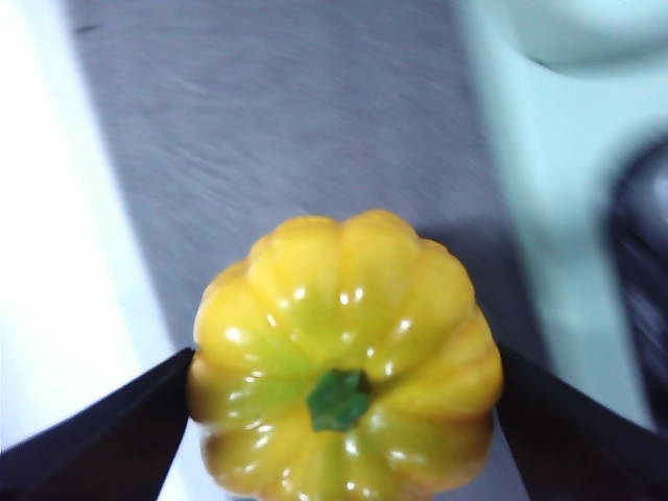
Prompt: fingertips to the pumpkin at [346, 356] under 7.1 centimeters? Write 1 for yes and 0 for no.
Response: 1

